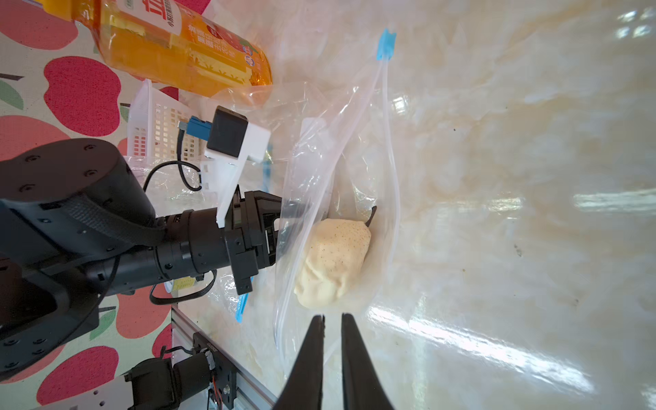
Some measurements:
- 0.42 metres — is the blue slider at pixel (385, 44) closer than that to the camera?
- yes
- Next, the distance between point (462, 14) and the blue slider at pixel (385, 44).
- roughly 6.3 centimetres
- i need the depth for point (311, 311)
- roughly 28.5 centimetres
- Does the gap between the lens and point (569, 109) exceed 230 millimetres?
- no
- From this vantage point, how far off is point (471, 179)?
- roughly 17.3 centimetres
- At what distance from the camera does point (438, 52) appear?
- roughly 19.0 centimetres
